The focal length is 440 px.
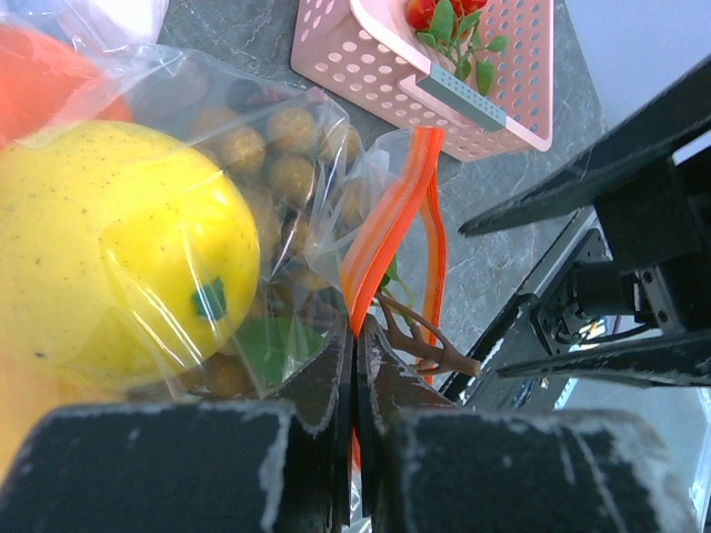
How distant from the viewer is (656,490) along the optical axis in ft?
0.097

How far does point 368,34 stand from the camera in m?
0.242

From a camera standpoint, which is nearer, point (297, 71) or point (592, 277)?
point (297, 71)

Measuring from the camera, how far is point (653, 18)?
22.26 inches

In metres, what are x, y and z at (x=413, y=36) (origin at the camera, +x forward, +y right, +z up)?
(0.378, 0.045, 0.202)

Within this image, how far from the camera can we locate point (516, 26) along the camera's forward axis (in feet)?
1.302

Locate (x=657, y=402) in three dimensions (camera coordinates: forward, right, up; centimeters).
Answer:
(64.3, 44.2, -20.6)

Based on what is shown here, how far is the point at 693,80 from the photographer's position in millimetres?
152

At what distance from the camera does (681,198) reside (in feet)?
0.586

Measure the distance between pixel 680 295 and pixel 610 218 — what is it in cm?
4.6

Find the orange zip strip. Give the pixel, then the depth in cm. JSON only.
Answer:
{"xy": [383, 217], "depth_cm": 15.0}

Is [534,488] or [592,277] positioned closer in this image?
[534,488]

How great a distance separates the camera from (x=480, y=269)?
16.26 inches

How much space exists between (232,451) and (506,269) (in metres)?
0.435

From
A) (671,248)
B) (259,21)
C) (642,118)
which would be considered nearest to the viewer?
(642,118)

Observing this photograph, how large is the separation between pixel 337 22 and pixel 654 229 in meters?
0.196

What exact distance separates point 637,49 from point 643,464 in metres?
0.738

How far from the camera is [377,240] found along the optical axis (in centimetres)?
14.0
